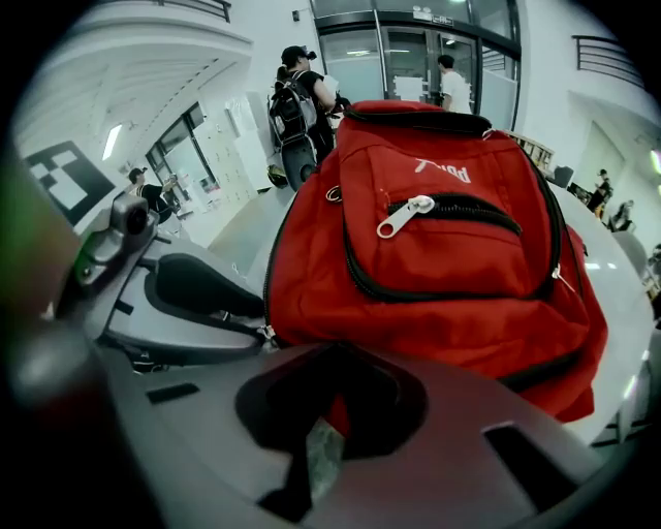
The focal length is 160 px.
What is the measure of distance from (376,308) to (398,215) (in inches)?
2.55

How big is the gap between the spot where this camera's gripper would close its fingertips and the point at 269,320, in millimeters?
46

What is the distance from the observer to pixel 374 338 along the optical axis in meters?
0.09

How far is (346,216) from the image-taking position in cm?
13.2

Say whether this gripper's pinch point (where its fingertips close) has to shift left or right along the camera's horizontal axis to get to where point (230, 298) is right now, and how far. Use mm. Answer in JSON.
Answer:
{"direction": "left", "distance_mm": 80}

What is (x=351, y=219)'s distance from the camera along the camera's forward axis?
0.421ft

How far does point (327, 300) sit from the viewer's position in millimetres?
112

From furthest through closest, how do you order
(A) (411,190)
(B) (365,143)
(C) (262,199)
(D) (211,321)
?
(C) (262,199)
(B) (365,143)
(A) (411,190)
(D) (211,321)

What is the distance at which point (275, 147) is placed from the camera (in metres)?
2.09

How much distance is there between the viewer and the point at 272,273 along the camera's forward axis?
139 millimetres

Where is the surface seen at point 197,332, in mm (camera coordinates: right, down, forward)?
(-80, 40, 69)

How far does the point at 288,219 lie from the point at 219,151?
3233 mm

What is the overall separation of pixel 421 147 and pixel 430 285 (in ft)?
0.56

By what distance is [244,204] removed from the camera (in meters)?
2.60

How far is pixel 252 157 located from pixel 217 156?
0.75 meters

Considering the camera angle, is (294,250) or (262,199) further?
(262,199)

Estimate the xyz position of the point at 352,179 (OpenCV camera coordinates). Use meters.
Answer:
(0.018, -0.086, 0.147)

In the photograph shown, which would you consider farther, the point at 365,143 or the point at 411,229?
the point at 365,143

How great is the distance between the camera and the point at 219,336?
78 millimetres

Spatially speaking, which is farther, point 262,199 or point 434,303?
point 262,199

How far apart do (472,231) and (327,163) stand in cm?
22.3

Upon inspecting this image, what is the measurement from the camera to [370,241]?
4.41 inches

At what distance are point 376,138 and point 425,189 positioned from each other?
103 mm

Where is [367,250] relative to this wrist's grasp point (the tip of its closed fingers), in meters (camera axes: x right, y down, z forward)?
(0.030, -0.063, 0.006)

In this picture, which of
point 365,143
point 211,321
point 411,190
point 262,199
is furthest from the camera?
point 262,199

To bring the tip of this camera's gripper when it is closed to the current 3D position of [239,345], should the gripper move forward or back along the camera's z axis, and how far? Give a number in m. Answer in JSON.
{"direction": "back", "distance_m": 0.023}

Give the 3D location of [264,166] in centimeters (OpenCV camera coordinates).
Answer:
(-112.3, -155.0, 214.5)
